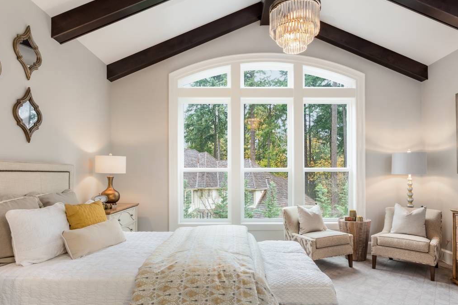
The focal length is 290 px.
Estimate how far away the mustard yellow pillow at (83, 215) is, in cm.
232.8
